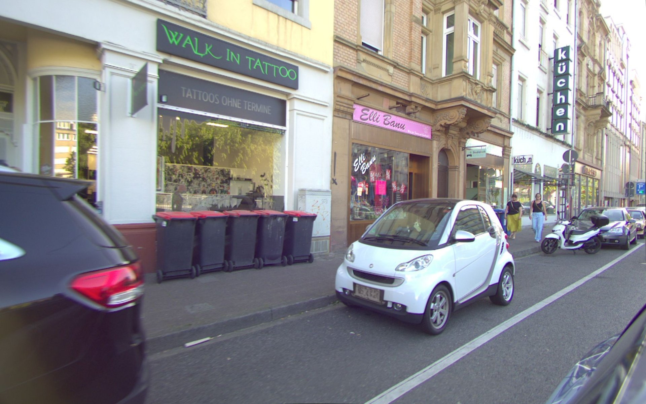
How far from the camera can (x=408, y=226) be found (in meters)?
4.59

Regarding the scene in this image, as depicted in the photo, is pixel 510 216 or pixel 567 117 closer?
pixel 510 216

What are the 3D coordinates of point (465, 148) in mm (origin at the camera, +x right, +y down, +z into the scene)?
(5585, -1813, 12735)

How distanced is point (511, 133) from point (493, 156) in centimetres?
208

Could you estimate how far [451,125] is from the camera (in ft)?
38.7

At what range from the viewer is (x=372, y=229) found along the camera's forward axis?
4968mm

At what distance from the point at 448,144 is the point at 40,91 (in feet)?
37.5

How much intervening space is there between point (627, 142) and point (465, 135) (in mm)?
38444

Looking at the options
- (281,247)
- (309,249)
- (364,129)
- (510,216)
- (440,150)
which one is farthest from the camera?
(510,216)

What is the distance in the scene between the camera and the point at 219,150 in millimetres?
11791

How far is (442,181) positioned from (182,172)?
9263mm

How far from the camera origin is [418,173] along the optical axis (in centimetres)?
1162

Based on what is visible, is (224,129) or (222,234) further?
(224,129)

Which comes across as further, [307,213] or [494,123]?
[494,123]

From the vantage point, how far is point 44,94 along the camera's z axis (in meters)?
7.13

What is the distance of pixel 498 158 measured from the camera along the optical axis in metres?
14.8

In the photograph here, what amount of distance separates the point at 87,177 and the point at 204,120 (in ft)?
16.0

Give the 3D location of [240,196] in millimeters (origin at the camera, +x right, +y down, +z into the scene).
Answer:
(-2438, -49, 10386)

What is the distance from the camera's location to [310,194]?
751cm

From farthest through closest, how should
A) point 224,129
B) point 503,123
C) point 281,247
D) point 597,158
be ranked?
point 597,158 > point 503,123 > point 224,129 > point 281,247

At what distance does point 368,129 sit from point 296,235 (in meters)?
3.94

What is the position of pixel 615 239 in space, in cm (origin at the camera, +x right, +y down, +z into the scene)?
(1048, 141, 1178)

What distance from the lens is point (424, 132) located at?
11018 millimetres
